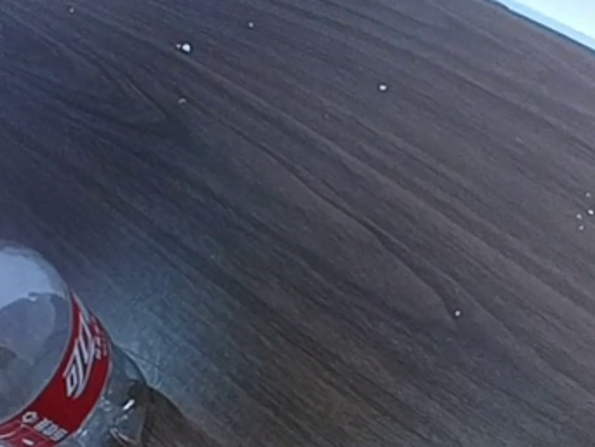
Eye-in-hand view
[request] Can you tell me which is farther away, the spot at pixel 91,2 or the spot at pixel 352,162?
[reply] spot at pixel 91,2
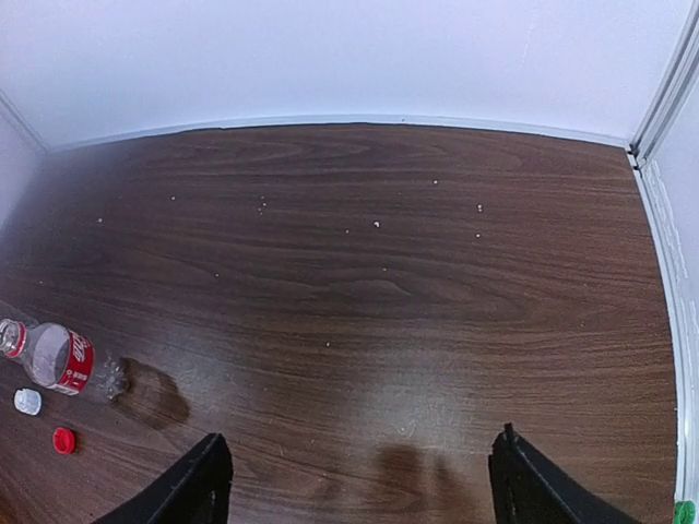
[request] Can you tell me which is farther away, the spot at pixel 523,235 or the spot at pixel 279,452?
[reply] spot at pixel 523,235
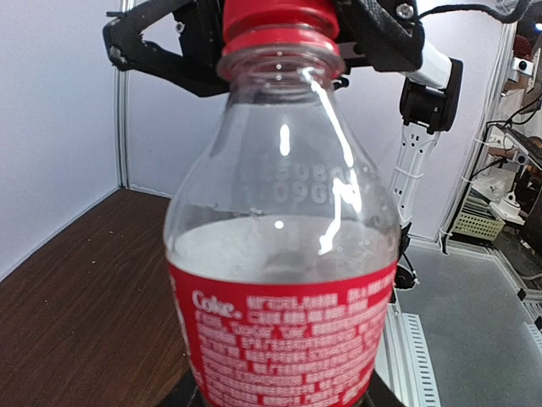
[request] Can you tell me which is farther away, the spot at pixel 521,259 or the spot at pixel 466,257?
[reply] spot at pixel 521,259
